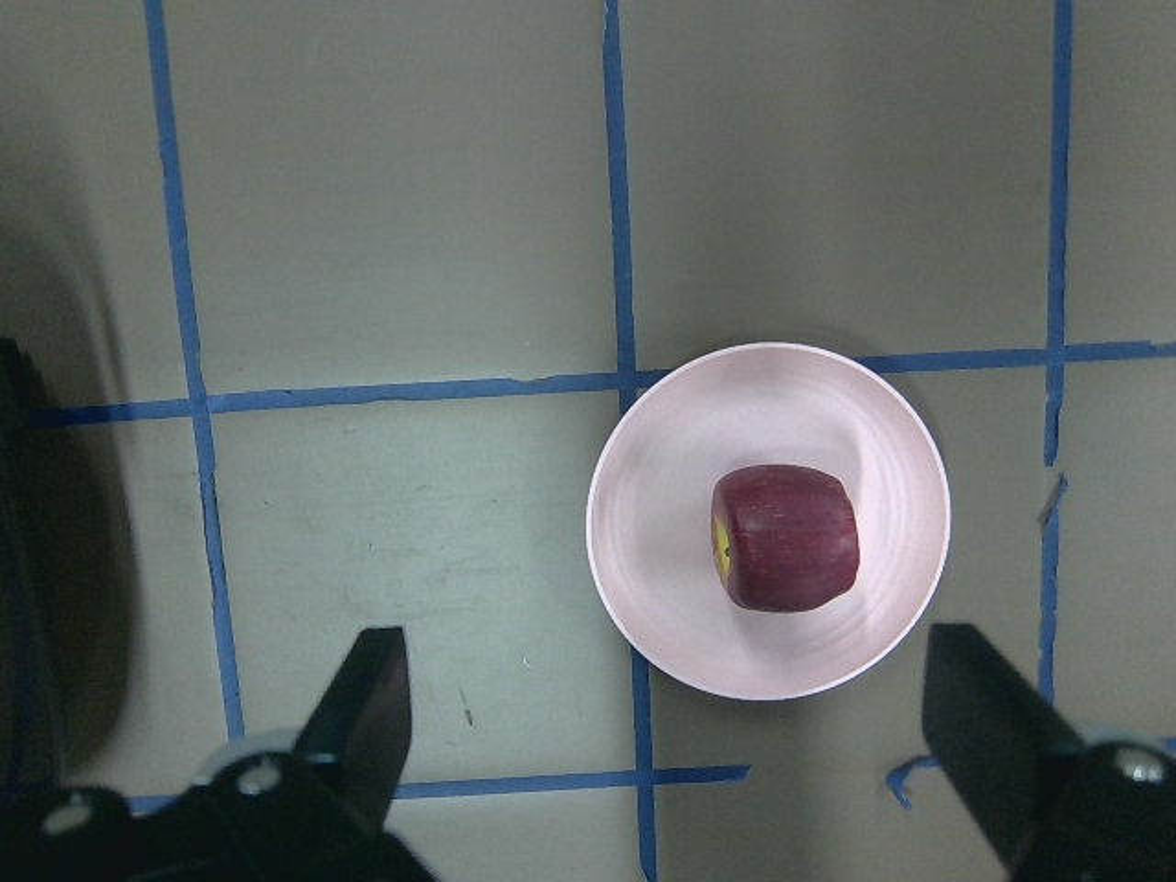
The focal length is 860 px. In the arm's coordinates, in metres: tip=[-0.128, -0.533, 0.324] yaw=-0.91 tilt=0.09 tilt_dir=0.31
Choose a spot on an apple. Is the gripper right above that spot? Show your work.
Apple: at (781, 519)
Where the gripper would land: (620, 444)
Gap right in the picture ≈ 0.074 m
Gap up in the picture ≈ -0.031 m
Picture right, in the arm's axes = (cos(yaw), sin(yaw)) = (cos(-0.91), sin(-0.91)) = (0.614, -0.790)
Picture up, in the arm's axes = (-sin(yaw), cos(yaw)) = (0.790, 0.614)
Move = gap right · picture right + gap up · picture up = 0.074 · (0.614, -0.790) + (-0.031) · (0.790, 0.614) = (0.021, -0.077) m
Target = tip + move = (-0.128, -0.533) + (0.021, -0.077) = (-0.107, -0.610) m
Distance to move = √(0.021² + (-0.077)²) = 0.080 m
Lined up (within 0.02 m)? 0.080 ≥ 0.02, so no
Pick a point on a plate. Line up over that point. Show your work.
Plate: at (761, 403)
Where the gripper would land: (620, 444)
Gap right in the picture ≈ 0.078 m
Gap up in the picture ≈ 0.019 m
Picture right, in the arm's axes = (cos(yaw), sin(yaw)) = (cos(-0.91), sin(-0.91)) = (0.614, -0.790)
Picture up, in the arm's axes = (-sin(yaw), cos(yaw)) = (0.790, 0.614)
Move = gap right · picture right + gap up · picture up = 0.078 · (0.614, -0.790) + 0.019 · (0.790, 0.614) = (0.063, -0.050) m
Target = tip + move = (-0.128, -0.533) + (0.063, -0.050) = (-0.065, -0.583) m
Distance to move = √(0.063² + (-0.050)²) = 0.080 m
Lined up before the move (within 0.02 m)? 0.080 ≥ 0.02, so no
